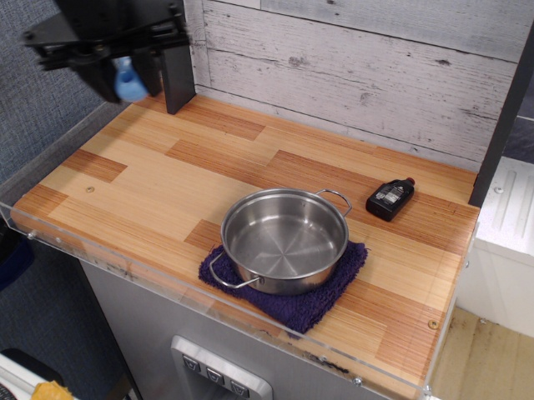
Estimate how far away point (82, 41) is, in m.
0.314
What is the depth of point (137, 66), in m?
0.336
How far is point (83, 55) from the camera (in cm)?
32.8
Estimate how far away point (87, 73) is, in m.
0.336
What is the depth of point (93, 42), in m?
0.314
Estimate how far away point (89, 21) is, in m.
0.300
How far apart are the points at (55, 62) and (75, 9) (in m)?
0.057
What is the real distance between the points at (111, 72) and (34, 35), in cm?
5.8
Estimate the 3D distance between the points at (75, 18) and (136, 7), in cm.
4.0
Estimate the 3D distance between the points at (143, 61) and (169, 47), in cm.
2.0
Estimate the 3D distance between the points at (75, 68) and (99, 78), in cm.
1.7
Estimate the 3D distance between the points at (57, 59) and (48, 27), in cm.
2.1
